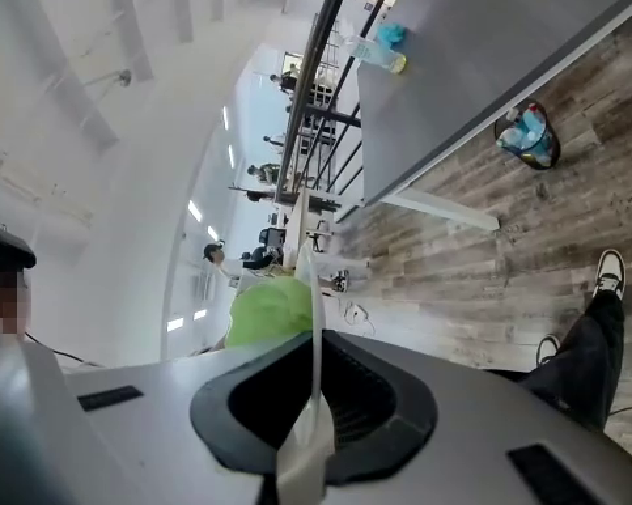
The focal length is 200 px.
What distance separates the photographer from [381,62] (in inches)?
14.78

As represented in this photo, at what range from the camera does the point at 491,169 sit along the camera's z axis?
0.716 metres

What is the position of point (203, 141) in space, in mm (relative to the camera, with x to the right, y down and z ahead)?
(-1583, -1522, 2310)

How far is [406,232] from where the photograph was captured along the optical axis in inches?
53.22

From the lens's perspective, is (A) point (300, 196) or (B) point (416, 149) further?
(A) point (300, 196)

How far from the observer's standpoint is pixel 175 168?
6.817 ft

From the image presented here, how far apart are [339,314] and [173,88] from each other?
3.942 m

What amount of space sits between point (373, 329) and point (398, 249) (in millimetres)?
730

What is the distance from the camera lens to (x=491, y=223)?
26.75 inches

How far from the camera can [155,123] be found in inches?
72.59

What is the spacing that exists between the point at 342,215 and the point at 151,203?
2357 mm

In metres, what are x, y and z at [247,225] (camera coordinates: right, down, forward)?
(-1.500, -0.581, 4.200)

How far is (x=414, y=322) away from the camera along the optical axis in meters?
1.186

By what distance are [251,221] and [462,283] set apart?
13.212ft

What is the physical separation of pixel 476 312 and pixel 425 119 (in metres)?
0.896

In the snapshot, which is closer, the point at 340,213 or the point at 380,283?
the point at 380,283

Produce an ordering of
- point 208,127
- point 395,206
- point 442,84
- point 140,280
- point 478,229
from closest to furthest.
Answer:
point 442,84, point 478,229, point 395,206, point 140,280, point 208,127

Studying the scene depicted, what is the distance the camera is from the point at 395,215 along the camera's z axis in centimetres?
149.2

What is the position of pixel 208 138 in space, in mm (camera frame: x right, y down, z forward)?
(-1536, -1605, 2353)

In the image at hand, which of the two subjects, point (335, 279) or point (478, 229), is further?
point (335, 279)

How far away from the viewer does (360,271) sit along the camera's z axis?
6.551ft

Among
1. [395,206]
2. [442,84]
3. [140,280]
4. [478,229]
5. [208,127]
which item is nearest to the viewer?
[442,84]

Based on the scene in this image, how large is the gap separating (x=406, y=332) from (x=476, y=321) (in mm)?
550
